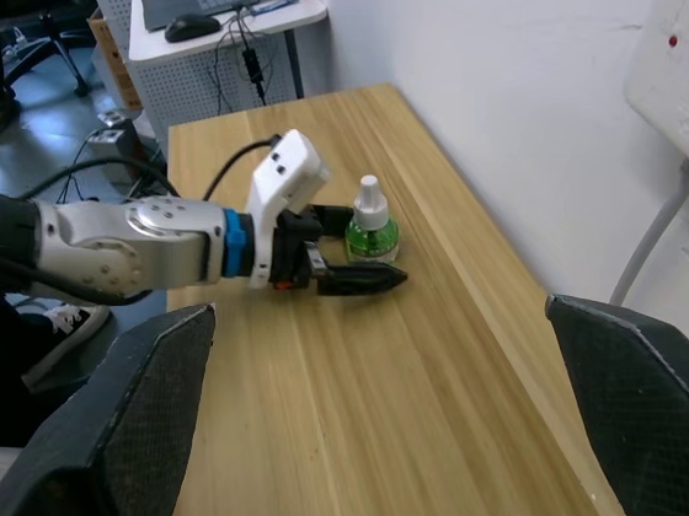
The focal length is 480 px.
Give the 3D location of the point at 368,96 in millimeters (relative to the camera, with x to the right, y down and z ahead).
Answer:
(31, -212, 629)

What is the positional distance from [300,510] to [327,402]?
70mm

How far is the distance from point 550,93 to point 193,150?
1.294ft

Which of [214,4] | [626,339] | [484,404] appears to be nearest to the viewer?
[626,339]

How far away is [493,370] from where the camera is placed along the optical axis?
12.89 inches

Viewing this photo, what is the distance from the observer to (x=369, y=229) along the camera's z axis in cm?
39.6

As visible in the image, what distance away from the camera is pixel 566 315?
0.096 meters

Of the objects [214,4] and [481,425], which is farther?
[214,4]

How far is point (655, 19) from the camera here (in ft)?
0.644

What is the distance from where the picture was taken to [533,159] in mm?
404

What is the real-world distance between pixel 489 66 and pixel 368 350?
28.2cm

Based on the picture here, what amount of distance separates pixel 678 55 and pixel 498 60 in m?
0.243

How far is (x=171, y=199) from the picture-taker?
347 mm

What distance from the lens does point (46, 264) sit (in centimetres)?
28.8

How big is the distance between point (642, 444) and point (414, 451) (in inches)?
9.37

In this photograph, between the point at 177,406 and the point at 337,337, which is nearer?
the point at 177,406

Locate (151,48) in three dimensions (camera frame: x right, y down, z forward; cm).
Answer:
(-37.1, -40.4, 91.8)

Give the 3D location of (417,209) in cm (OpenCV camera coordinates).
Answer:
(6.9, -4.6, 45.5)

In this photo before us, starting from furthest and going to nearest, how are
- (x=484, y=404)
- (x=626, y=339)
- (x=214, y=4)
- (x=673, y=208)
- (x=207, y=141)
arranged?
(x=214, y=4) → (x=207, y=141) → (x=484, y=404) → (x=673, y=208) → (x=626, y=339)

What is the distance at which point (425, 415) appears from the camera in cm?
30.8

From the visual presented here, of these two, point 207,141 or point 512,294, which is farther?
point 207,141

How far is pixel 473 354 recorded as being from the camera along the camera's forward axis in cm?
33.8

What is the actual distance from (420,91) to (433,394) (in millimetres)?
431
